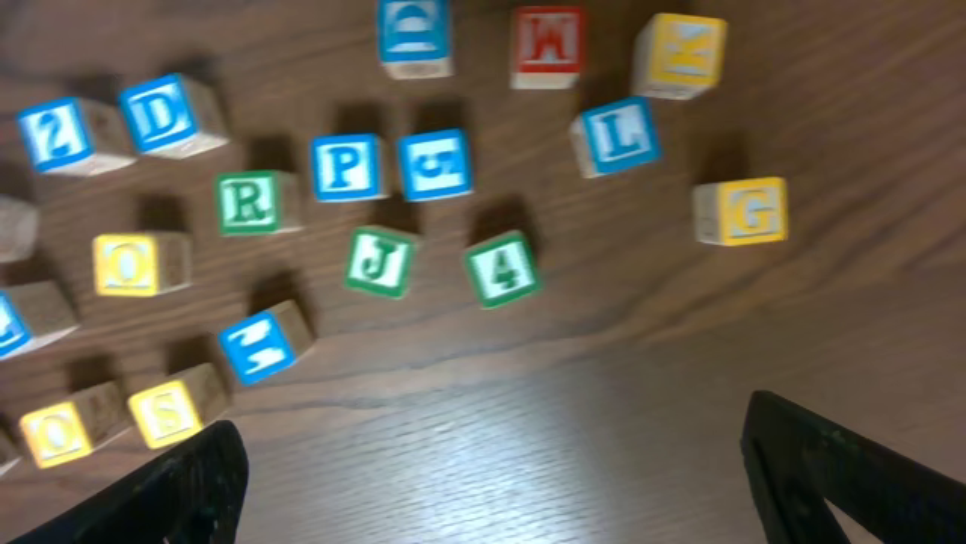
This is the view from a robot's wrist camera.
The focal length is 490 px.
With y growing downward, would a filter keeping objects whose y is greater than the y of the green-faced cube at x=501, y=266 keep the wooden block at x=175, y=407?
A) no B) yes
B)
If objects in the photo were listed from top to bottom, which of the green-faced cube at x=501, y=266 or the wooden block at x=175, y=407 would come later?
A) the green-faced cube B) the wooden block
B)
If this photo were mirrored horizontally, would the green-faced cube at x=501, y=266 appear to the left or right of the wooden block at x=175, y=407?
A) left B) right
A)
A horizontal scan of the image sees the green-faced cube at x=501, y=266 before the wooden block at x=175, y=407. At which edge, right or left, does the scan finish?
A) left B) right
A)
